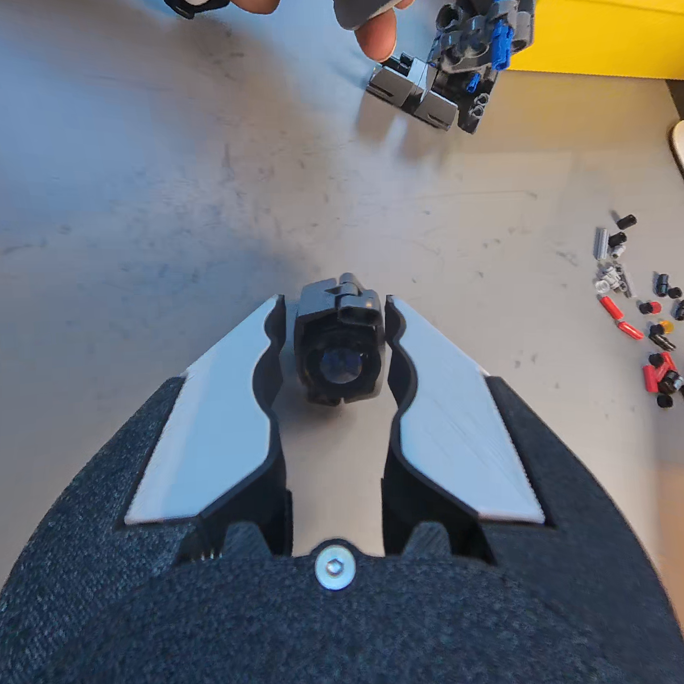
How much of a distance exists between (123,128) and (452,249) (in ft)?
0.59

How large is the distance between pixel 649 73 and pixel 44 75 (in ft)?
1.37

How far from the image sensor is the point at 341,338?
133 millimetres

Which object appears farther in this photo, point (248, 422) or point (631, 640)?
point (248, 422)

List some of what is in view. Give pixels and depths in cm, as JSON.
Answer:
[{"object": "pale grey tabletop", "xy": [97, 184], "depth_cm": 16.1}]

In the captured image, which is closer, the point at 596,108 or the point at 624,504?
the point at 624,504

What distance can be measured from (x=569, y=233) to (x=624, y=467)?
0.474 ft

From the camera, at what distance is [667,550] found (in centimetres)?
19.7

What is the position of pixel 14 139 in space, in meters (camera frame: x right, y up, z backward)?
(-0.144, 0.089, -0.156)

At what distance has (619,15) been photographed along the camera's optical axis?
0.731 feet

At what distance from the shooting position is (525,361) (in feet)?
0.66

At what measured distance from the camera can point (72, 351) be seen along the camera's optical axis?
14.4 centimetres

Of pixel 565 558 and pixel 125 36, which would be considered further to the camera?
pixel 125 36

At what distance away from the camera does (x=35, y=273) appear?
0.480 ft

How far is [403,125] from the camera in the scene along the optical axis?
8.55 inches

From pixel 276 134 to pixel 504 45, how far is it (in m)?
0.13

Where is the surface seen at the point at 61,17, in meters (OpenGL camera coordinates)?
(-0.139, 0.161, -0.174)

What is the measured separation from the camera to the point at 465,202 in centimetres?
21.7
